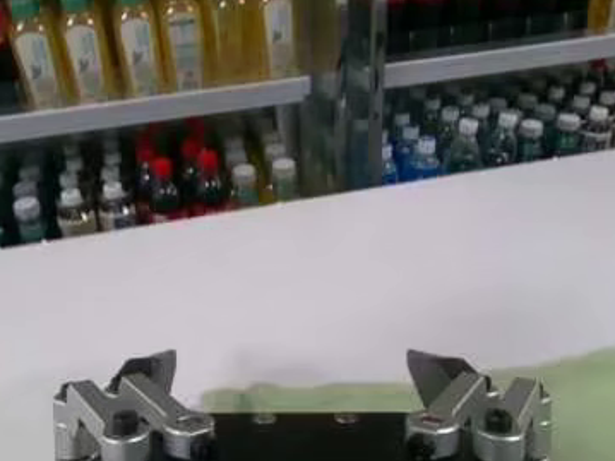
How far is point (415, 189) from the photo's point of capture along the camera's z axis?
413 millimetres

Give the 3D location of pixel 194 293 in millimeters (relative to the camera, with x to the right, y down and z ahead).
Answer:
(-64, 35, 314)

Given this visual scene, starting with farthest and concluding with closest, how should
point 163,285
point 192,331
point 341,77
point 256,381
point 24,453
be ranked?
point 341,77 > point 163,285 > point 192,331 > point 256,381 > point 24,453

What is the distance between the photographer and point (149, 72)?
83.9 centimetres

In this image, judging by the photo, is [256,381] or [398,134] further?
[398,134]

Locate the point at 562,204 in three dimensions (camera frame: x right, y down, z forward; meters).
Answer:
(0.171, -0.018, 0.396)

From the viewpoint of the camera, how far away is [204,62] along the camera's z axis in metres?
0.87

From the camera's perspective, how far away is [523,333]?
29.0cm

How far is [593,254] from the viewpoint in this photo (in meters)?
0.35

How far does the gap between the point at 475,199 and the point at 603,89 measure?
1.02 m

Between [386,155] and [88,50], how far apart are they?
0.53 metres

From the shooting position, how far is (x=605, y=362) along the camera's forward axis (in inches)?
10.78

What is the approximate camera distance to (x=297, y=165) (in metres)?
1.00

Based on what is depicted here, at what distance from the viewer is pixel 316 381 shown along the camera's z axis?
10.29 inches

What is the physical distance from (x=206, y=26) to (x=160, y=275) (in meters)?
0.63

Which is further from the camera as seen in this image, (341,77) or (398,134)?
(398,134)

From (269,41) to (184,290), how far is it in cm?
64.6

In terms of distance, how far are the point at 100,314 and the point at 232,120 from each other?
87.5cm

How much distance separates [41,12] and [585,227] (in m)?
0.75

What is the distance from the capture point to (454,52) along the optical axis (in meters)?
0.97

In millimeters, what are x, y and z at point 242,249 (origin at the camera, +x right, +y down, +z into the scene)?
(-41, 12, 350)

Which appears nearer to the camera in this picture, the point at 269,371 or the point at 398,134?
the point at 269,371

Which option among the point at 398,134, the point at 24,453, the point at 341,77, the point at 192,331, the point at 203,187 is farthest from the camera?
the point at 398,134
